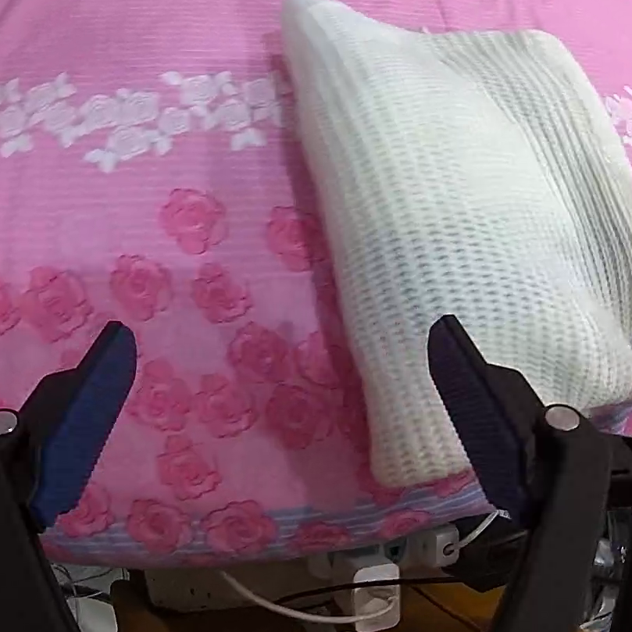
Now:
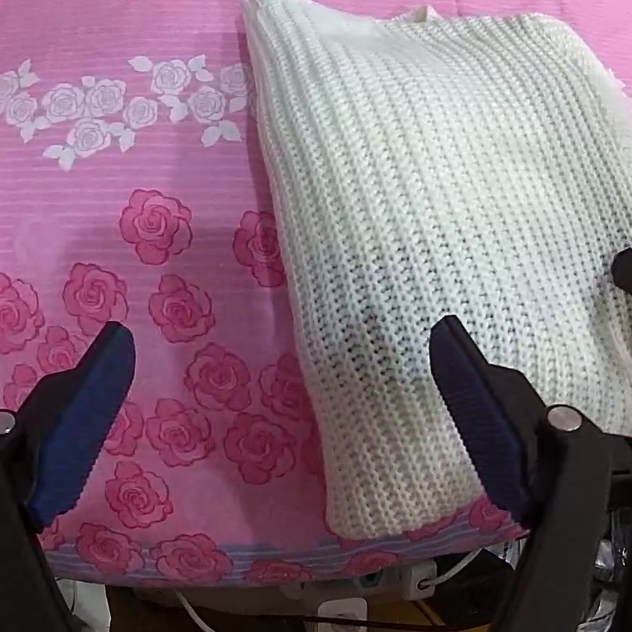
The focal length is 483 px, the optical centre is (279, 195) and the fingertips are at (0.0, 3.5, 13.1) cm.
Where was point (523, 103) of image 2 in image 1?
[518, 109]
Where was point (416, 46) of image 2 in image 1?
[431, 57]
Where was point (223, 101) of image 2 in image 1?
[248, 112]
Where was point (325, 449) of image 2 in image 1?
[372, 408]
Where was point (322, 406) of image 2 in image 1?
[368, 368]
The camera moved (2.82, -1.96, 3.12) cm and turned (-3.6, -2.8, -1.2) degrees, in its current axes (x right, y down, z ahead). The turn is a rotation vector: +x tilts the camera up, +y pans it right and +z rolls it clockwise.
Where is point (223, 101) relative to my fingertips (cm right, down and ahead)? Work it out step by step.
Match in image 1: (248, 112)
Lens distortion: small
Corrected for the turn = (248, 112) rotated by (3.6, 2.8, 1.2) degrees = (273, 80)
Parallax in x = 273 − 223 = 50 px
Pixels from centre = 273 − 279 = -6 px
Depth = (focal length × move right − pixels from centre × move ahead) / parallax = (483 × 2.82 − (-6) × 3.12) / 50 = (1362.06 − (-18.72)) / 50 = 1380.78 / 50 = 27.6 cm
Right of the camera = (x − centre x) × depth / focal length = (223 − 279) × 27.6 / 483 = -3.2 cm
Down from the camera = (y − centre y) × depth / focal length = (101 − 195) × 27.6 / 483 = -5.4 cm
From the fingertips = (right, down, depth) − fingertips = (-3.2, -5.4, 27.6) − (0.0, 3.5, 13.1) = (-3.2, -8.9, 14.5) cm
Between the fingers? no
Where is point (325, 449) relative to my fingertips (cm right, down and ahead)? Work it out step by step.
Match in image 1: (372, 408)
Lens distortion: too large to triangulate
Estimated depth ≈ 17.1 cm
Right of the camera ≈ 1.8 cm
Down from the camera ≈ 10.0 cm
From the fingertips = (right, down, depth) − fingertips = (1.8, 10.0, 17.1) − (0.0, 3.5, 13.1) = (1.8, 6.5, 4.0) cm
Between the fingers? no
